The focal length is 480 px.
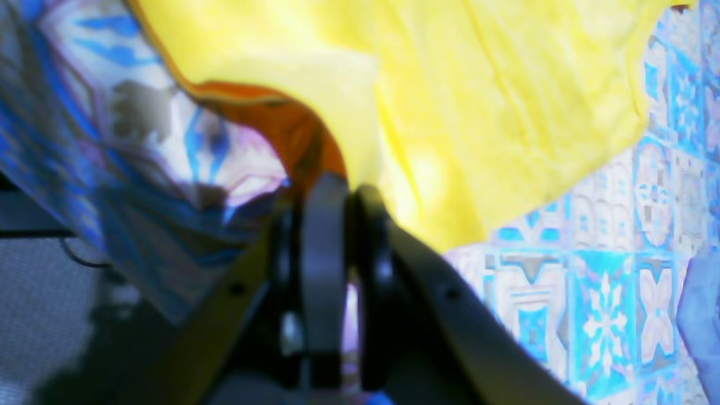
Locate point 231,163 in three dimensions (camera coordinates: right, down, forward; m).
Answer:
(-0.038, -0.011, 0.141)

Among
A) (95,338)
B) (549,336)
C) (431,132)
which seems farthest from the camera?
(95,338)

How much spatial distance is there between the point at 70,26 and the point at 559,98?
220 millimetres

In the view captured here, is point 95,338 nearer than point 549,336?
No

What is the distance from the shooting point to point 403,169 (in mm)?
177

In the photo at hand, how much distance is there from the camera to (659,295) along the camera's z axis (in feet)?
1.230

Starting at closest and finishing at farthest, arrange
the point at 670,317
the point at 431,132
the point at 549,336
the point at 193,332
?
the point at 193,332, the point at 431,132, the point at 549,336, the point at 670,317

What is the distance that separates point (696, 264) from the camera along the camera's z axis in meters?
0.425

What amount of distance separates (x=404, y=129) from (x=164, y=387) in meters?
0.135

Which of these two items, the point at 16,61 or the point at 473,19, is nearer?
the point at 16,61

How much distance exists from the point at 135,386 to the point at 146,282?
0.107m

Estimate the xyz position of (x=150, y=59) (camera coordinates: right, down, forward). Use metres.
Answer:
(-0.055, -0.037, 0.129)

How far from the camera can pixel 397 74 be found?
0.178 meters

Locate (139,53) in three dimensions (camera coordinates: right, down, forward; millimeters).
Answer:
(-58, -39, 128)

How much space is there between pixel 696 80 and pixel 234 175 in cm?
51.1

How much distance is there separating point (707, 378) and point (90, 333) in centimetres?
81.4

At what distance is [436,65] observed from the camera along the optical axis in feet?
0.634

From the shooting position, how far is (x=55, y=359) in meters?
0.711

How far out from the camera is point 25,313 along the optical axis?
0.696 metres

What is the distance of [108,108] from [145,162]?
1.6 centimetres

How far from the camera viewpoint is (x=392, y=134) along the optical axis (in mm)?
175

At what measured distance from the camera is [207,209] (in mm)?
139
